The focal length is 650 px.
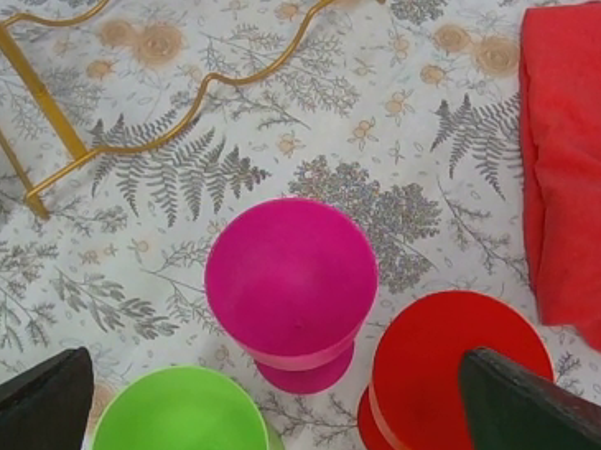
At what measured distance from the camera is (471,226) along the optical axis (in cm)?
49.8

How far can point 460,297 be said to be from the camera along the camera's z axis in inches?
12.14

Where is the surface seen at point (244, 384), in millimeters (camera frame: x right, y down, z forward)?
(-41, 116, 459)

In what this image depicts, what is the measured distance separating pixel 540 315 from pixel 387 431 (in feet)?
0.704

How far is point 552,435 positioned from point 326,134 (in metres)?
0.448

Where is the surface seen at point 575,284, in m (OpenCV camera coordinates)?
(0.188, 0.041, 0.444)

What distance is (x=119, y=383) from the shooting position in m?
0.463

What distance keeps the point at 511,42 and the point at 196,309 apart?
0.344m

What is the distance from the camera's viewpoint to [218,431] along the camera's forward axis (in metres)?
0.309

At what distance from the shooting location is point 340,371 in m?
0.458

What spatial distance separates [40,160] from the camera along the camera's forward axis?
53.7 cm

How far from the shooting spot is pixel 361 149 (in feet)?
1.730

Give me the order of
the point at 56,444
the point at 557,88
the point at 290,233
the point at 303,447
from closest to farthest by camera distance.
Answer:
the point at 56,444
the point at 290,233
the point at 303,447
the point at 557,88

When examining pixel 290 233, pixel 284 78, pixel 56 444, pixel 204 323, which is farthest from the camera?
pixel 284 78

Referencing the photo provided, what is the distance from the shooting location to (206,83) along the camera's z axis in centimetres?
50.5

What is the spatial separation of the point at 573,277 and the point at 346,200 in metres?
0.174

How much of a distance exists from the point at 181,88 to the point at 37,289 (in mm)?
206

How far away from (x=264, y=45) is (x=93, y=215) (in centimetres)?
20.6

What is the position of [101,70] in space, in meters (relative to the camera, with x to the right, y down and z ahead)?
(-0.174, -0.134, 0.568)

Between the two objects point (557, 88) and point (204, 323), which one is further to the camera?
point (557, 88)

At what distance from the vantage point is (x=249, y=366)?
1.522ft

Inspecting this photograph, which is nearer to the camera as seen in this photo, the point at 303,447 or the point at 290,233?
the point at 290,233

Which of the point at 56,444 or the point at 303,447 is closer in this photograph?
the point at 56,444
